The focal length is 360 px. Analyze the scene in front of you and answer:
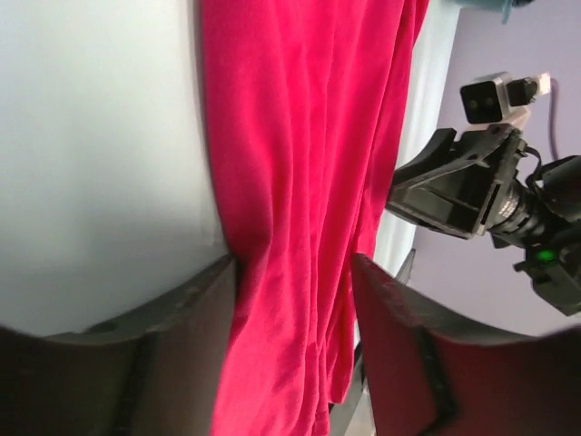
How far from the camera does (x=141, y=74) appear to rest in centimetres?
9.5

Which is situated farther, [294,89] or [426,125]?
[426,125]

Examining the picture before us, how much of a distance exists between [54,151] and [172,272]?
0.190ft

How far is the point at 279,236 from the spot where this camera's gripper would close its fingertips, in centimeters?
1.9

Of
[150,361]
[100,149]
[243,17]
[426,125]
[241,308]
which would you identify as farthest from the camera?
[426,125]

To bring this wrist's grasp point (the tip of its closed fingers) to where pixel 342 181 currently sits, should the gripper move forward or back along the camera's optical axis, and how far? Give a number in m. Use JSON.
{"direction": "forward", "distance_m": 0.088}

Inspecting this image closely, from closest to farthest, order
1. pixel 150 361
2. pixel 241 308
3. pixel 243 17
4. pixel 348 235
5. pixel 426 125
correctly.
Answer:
pixel 150 361 → pixel 243 17 → pixel 241 308 → pixel 348 235 → pixel 426 125

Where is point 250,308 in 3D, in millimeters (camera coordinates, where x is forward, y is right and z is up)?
(159, -20, -41)

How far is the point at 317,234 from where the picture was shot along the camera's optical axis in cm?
21.9

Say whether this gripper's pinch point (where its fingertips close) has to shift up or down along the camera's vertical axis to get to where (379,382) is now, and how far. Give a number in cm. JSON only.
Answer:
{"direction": "down", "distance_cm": 3.0}

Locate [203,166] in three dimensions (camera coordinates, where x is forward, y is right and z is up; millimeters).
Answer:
(125, -32, 18)

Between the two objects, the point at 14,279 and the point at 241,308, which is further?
the point at 241,308

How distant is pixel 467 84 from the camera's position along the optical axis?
1.112ft

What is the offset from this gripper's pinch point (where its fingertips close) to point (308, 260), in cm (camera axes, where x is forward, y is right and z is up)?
(4.9, 1.0, -0.7)

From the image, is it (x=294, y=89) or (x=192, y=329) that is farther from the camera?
(x=294, y=89)

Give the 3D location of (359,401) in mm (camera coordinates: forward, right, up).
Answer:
(540, 102, -287)

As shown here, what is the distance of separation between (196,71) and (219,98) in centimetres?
1.1

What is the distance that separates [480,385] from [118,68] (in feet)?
0.335

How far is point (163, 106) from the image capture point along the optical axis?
10.3 centimetres

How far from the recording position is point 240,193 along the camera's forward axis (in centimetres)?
13.7

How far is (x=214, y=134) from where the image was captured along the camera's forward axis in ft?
0.404

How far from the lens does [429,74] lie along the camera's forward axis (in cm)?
50.1

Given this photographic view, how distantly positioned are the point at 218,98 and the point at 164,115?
0.069 ft

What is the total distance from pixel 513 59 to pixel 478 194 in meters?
0.525

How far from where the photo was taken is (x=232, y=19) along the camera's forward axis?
0.111 m

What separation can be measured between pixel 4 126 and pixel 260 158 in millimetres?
81

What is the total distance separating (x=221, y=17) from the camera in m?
0.109
